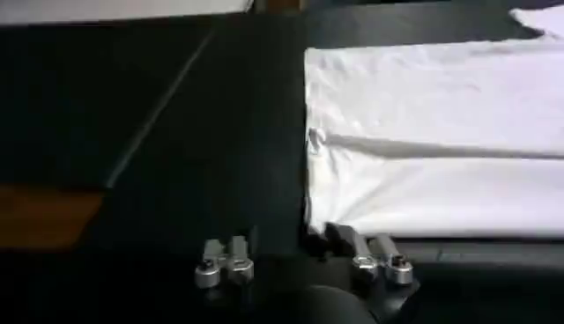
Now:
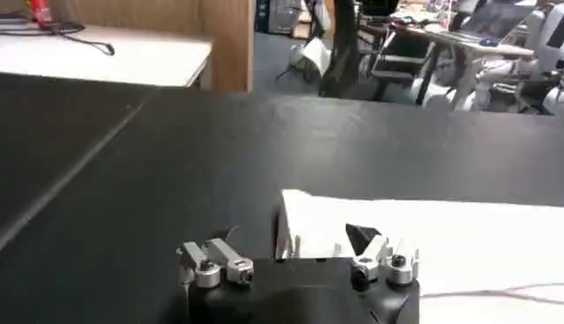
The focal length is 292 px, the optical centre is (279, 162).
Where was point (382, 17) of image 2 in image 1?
out of view
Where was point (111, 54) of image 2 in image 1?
out of view
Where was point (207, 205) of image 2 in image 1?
[267, 94]
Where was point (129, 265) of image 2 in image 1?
[222, 127]
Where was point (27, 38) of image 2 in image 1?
out of view
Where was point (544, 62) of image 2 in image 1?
out of view
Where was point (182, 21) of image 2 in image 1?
out of view
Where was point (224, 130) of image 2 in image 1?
[277, 43]
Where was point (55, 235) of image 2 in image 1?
[178, 115]
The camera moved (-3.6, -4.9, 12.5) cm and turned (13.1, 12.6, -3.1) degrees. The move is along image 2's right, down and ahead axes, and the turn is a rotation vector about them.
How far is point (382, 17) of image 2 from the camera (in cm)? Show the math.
Match in image 1: out of view, so can't triangulate
Estimated depth ≈ 228.6 cm
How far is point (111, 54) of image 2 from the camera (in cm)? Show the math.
Match in image 1: out of view, so can't triangulate
Estimated depth ≈ 75.7 cm
